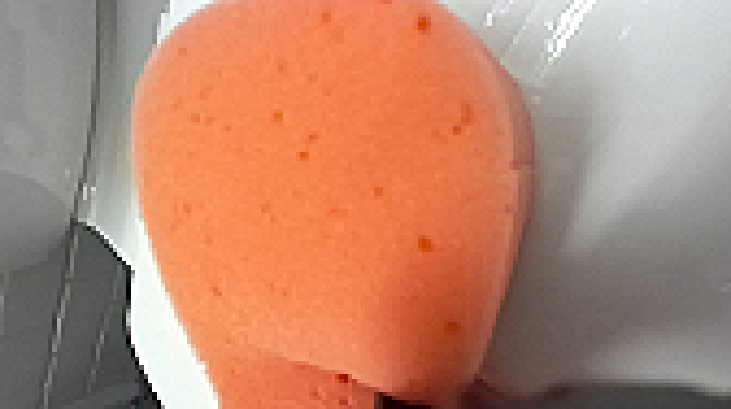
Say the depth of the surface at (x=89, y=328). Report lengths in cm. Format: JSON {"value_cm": 66.2}
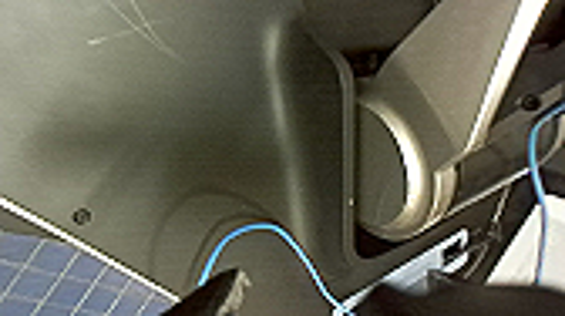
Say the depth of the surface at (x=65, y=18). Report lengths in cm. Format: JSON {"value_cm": 15.8}
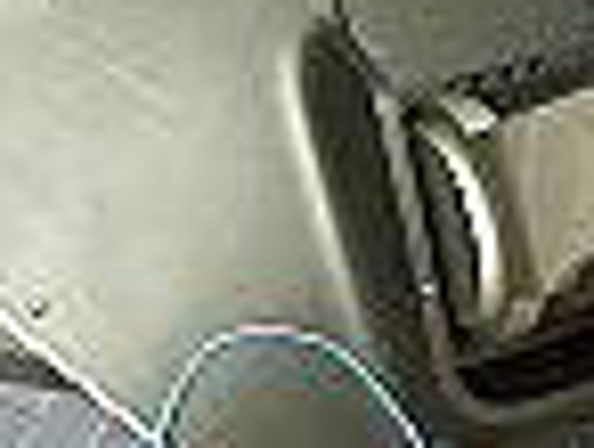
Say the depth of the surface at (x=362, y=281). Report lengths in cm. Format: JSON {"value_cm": 37.1}
